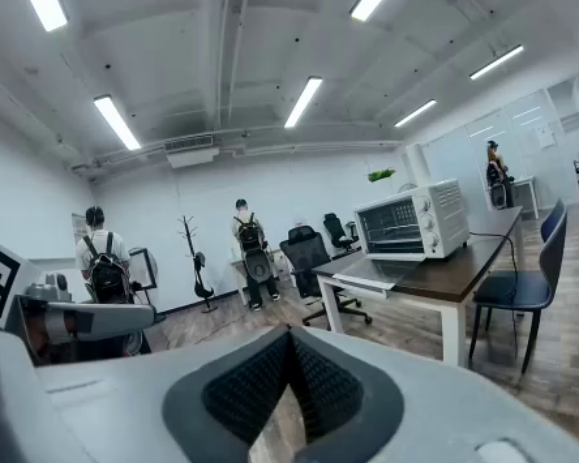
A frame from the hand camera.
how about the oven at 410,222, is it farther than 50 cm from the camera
yes
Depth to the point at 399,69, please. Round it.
approx. 318 cm
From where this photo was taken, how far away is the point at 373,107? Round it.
approx. 459 cm
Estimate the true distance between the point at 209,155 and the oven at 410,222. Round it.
approx. 384 cm
